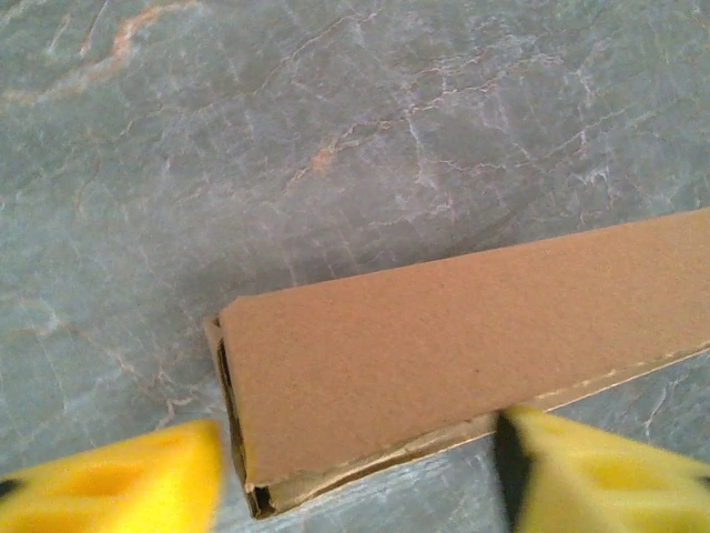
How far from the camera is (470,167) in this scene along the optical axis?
0.915ft

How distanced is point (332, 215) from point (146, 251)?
98mm

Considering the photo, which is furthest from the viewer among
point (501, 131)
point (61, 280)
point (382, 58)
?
point (501, 131)

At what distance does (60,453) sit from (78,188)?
0.409 feet

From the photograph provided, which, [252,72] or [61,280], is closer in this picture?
[61,280]

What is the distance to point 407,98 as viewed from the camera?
0.869ft

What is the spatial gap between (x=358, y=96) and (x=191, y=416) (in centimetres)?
19.9

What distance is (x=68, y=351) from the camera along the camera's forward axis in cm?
20.3

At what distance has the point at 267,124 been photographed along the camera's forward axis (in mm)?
236

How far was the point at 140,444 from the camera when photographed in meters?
0.08

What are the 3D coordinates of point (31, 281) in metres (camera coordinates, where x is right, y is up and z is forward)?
(-0.147, -0.006, 0.199)

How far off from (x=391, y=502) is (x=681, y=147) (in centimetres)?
34.8

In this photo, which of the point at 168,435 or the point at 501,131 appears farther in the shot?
the point at 501,131

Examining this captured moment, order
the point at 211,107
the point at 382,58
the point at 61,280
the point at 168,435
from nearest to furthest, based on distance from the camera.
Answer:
1. the point at 168,435
2. the point at 61,280
3. the point at 211,107
4. the point at 382,58

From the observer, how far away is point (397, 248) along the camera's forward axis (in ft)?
0.85

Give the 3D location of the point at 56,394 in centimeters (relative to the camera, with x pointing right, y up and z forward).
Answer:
(-13.7, -5.9, 20.1)

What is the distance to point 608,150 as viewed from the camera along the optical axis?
31.9 cm

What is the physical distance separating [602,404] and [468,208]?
17.6cm

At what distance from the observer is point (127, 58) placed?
0.21 meters

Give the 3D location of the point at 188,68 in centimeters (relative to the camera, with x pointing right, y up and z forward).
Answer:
(-8.3, 10.3, 22.3)

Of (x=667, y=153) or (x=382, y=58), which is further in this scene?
(x=667, y=153)

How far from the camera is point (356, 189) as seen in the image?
25.3 cm

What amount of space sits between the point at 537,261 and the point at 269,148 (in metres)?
0.17
